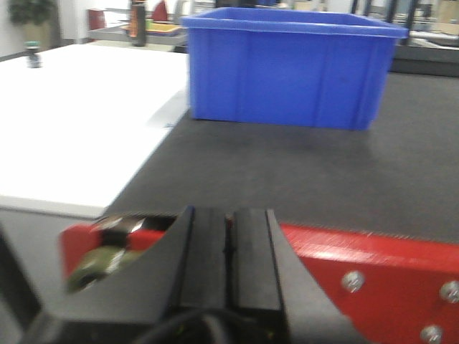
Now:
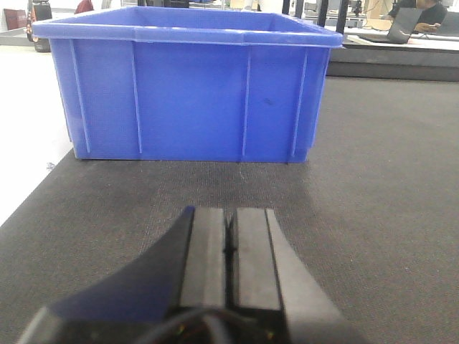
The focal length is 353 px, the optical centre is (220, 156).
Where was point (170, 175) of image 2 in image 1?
[263, 131]
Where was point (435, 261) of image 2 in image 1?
out of view
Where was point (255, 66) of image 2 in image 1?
[334, 52]
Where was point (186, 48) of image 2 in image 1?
[284, 37]
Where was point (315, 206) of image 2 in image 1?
[374, 156]
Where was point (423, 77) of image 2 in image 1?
out of view
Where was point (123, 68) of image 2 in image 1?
[237, 51]
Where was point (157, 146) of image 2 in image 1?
[253, 111]
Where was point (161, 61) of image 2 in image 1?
[264, 46]
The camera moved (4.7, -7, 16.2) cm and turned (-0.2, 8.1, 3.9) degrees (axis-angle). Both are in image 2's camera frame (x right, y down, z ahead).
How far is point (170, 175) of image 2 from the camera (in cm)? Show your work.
Match in image 1: (263, 131)
Lens distortion: small
Without the rotation = (263, 131) rotated by (0.2, -8.1, -3.9) degrees = (211, 129)
Disparity in y = 129 - 175 = -46 px
Pixels from centre = 129 - 156 = -27 px
Depth = (focal length * move down - pixels from centre * move ahead) / disparity = (353 * (-7) - (-27) * 16.2) / (-46) = (-2471 - (-437.4)) / (-46) = -2033.6 / (-46) = 44.2 cm
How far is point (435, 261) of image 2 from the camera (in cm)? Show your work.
Match in image 1: out of view, so can't triangulate
Depth ~ 31.6 cm
